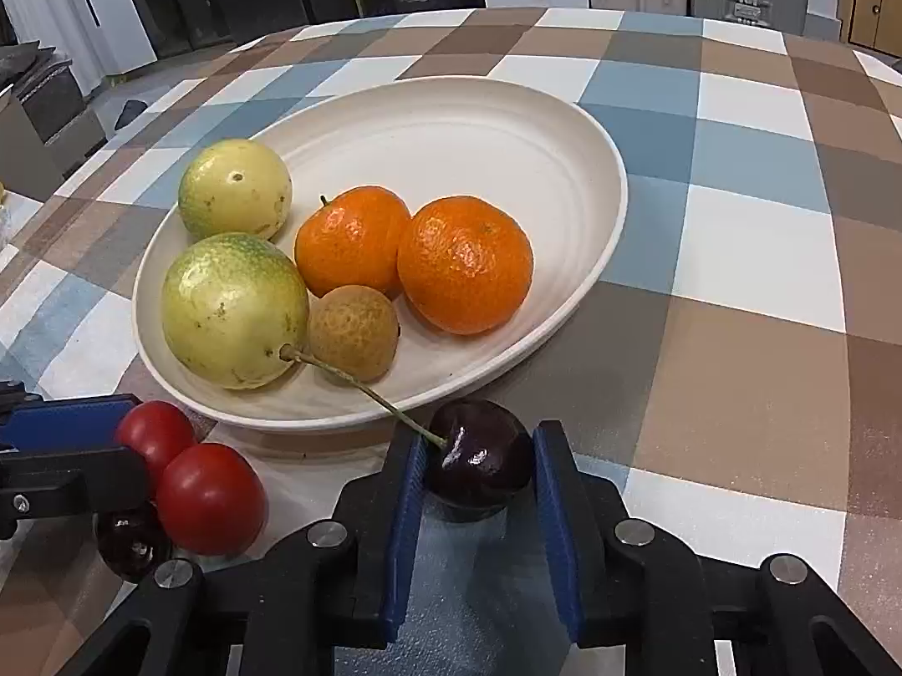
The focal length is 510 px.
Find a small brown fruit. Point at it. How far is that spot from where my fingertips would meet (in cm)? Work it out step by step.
Where the fingertips would meet: pixel (481, 453), depth ≈ 12.9 cm
Small brown fruit: pixel (352, 324), depth ≈ 13.8 cm
Ahead = object depth − fingertip depth = 13.8 − 12.9 = 0.9 cm
Right of the fingertips ≈ -3.5 cm
Down from the fingertips ≈ -3.3 cm
Straight-line distance = √(ahead² + right² + down²) = √(0.9² + (-3.5)² + (-3.3)²) = 4.9 cm
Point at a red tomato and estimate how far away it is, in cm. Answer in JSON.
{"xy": [208, 498], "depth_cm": 10.8}
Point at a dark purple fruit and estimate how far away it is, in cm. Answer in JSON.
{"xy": [486, 464], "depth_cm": 11.0}
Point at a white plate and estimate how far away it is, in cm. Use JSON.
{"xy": [533, 155], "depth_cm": 21.7}
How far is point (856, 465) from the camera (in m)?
0.113
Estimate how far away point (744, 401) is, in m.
0.135
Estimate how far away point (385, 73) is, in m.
0.340
